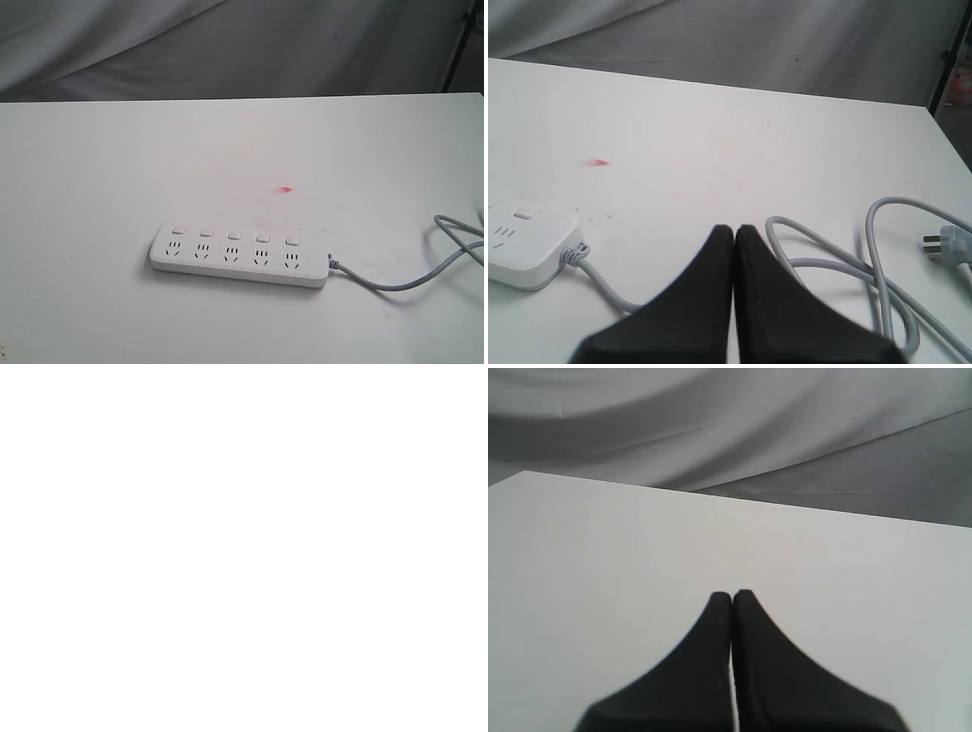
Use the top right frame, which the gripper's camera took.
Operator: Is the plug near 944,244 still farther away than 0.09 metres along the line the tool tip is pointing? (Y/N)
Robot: Y
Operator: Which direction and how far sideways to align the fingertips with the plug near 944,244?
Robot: Right: 20.4 centimetres
